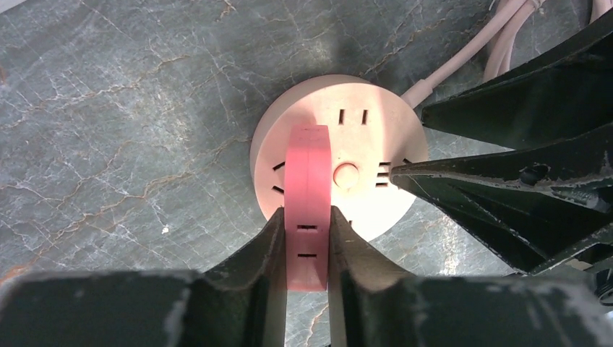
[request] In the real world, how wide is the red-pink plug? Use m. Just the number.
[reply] 0.015
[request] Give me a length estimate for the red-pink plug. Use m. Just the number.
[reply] 0.066
